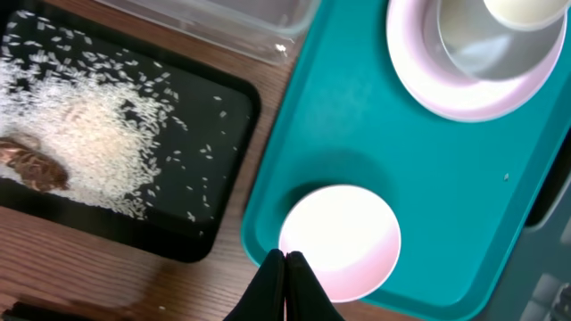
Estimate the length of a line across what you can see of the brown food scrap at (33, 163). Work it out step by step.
True size ≈ 3.1 cm
Edges: (24, 182), (39, 152)
Size in the image = √((39 - 24)² + (182 - 152)²) = 34 px
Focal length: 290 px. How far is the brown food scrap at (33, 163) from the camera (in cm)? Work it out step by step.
Distance from the camera = focal length · true size / size in the image = 290 · 3.1 / 34 = 26.4 cm
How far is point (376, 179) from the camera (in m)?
0.322
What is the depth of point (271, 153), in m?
0.302
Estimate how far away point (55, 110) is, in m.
0.290
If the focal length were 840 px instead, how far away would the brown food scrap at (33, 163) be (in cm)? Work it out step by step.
Distance from the camera = focal length · true size / size in the image = 840 · 3.1 / 34 = 76.6 cm
